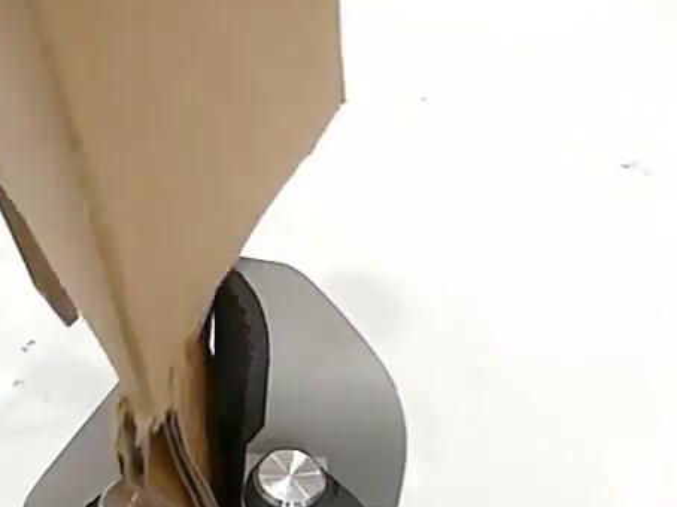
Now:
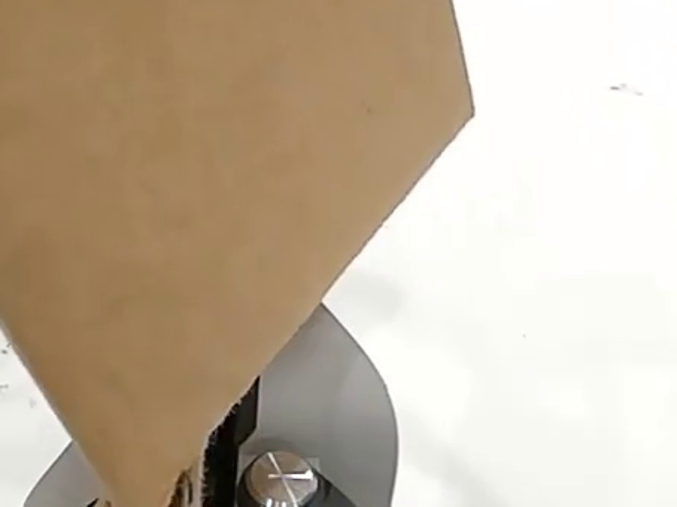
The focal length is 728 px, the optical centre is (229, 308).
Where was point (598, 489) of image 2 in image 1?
out of view
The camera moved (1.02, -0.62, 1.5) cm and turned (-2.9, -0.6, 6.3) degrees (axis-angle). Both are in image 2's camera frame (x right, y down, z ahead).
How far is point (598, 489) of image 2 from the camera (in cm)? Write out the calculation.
In image 1: out of view, so can't triangulate
Depth by eye ≈ 22.8 cm
